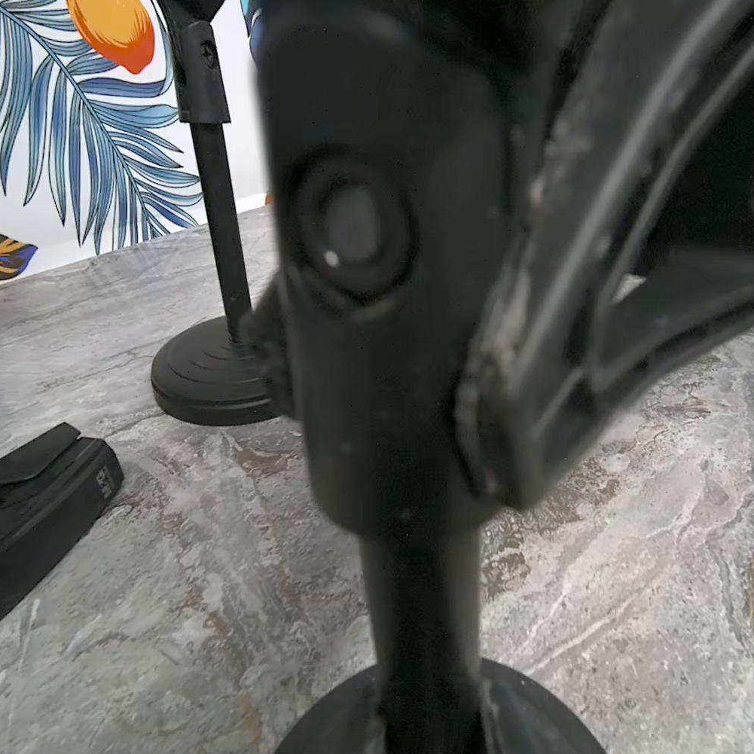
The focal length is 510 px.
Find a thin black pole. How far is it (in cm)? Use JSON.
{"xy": [441, 673], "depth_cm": 6.3}
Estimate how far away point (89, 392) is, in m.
0.312
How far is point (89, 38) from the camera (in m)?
0.473
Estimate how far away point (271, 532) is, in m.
0.223
